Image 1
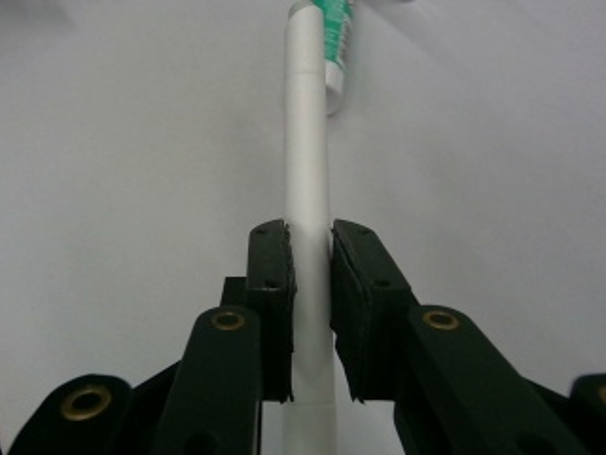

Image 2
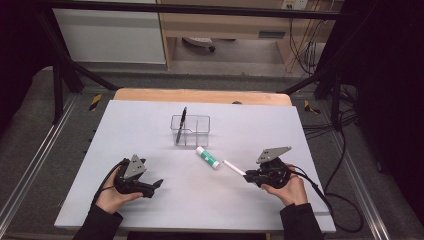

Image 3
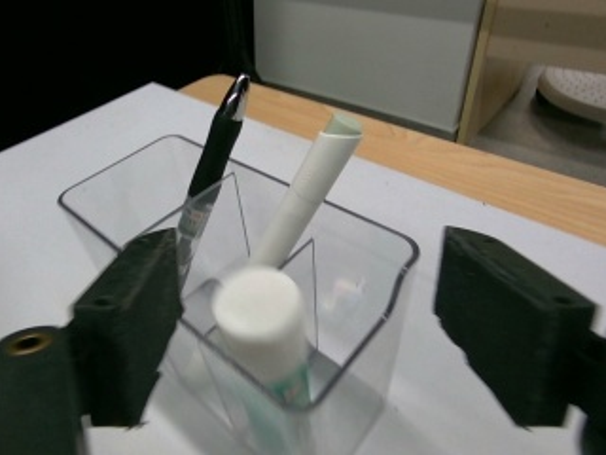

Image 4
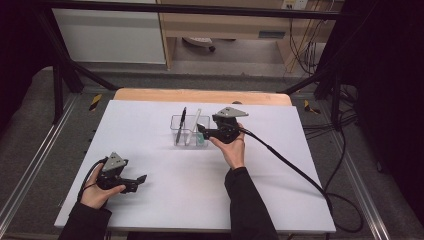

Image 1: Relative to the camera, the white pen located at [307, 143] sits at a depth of 9.7 cm.
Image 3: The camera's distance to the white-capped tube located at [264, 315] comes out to 13.1 cm.
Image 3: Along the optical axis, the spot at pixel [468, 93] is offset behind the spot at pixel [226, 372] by 119.5 cm.
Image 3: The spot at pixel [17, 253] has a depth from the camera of 28.2 cm.
